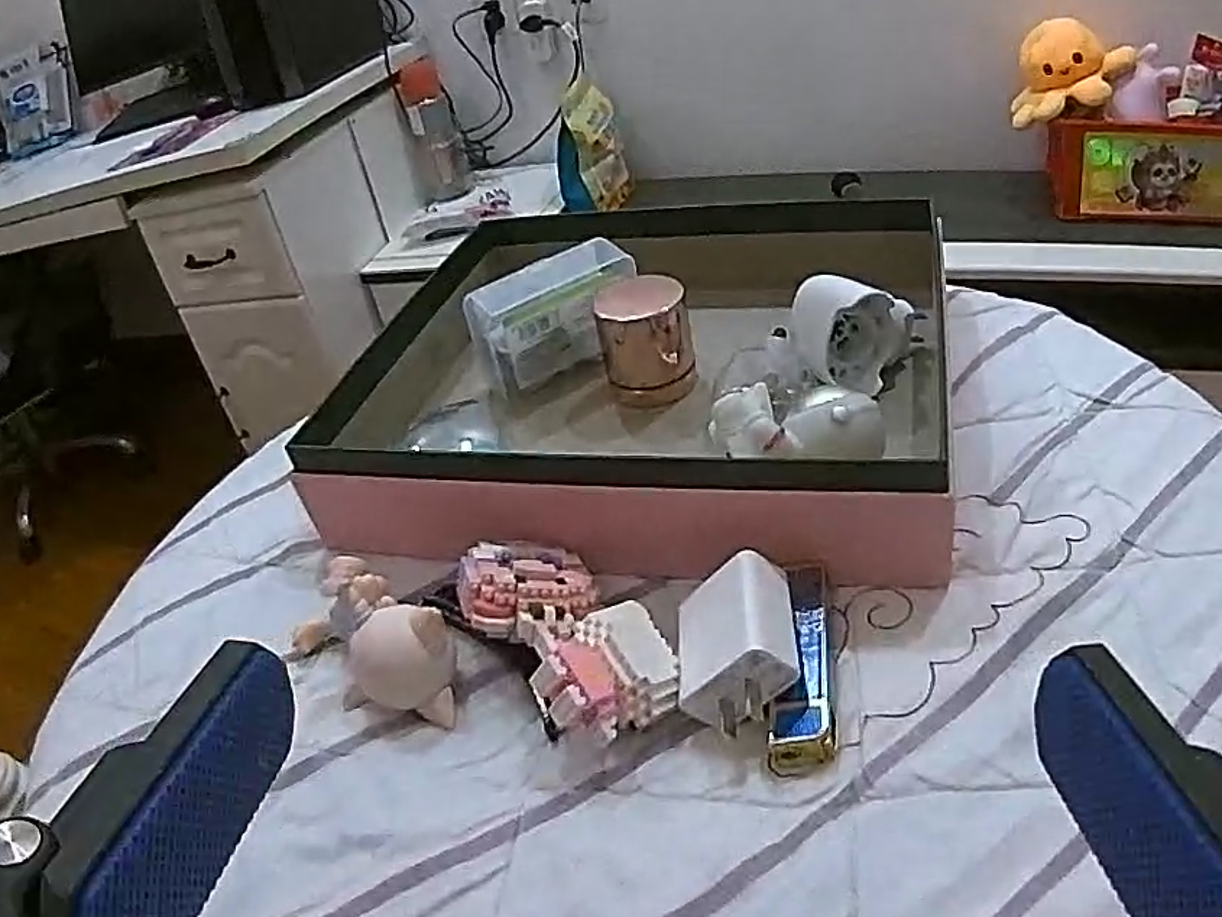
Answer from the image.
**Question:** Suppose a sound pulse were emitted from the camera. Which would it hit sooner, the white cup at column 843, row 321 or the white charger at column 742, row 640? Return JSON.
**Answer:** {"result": "the white charger"}

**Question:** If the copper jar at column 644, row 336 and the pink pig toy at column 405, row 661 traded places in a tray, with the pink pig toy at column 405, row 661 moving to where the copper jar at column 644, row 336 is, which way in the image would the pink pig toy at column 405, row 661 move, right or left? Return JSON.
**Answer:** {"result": "right"}

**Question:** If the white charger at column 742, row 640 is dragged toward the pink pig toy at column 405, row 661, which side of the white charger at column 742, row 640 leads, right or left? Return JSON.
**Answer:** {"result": "left"}

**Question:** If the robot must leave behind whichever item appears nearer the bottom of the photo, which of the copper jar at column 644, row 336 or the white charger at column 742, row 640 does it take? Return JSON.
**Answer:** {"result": "the copper jar"}

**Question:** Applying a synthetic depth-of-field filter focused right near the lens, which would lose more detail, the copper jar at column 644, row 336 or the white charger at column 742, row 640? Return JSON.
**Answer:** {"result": "the copper jar"}

